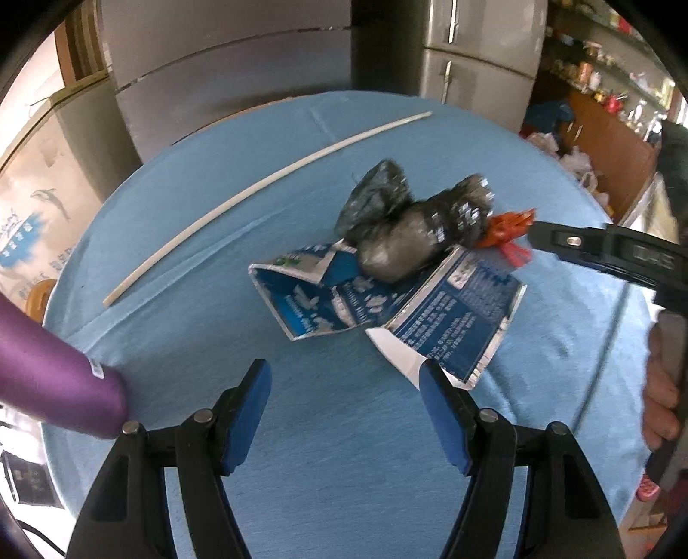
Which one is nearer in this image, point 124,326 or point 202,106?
point 124,326

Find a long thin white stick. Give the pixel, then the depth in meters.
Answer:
(256, 185), 0.258 meters

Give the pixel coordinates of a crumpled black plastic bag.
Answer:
[413, 227]

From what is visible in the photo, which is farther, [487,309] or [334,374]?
[334,374]

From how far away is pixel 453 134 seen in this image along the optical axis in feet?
1.140

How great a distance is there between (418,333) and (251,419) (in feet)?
0.305

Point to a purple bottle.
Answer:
[55,382]

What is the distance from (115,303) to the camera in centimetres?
18.9

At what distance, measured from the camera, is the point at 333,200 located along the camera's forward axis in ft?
0.809

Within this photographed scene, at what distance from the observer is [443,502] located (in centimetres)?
11.6

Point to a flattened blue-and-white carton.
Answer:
[388,305]

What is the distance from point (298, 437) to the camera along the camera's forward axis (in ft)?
0.461

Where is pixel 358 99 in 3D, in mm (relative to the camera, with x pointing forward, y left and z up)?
(431, -31, 398)

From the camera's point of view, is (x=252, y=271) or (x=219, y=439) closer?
(x=219, y=439)

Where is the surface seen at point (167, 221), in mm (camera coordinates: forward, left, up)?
(244, 201, 84)

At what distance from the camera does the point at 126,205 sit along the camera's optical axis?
0.275 m

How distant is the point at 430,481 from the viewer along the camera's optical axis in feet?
0.407

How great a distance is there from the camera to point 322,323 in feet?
0.538

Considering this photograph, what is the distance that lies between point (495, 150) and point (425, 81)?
45.0 cm

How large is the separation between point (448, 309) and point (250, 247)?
16.6 centimetres

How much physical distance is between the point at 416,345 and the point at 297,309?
7.4cm
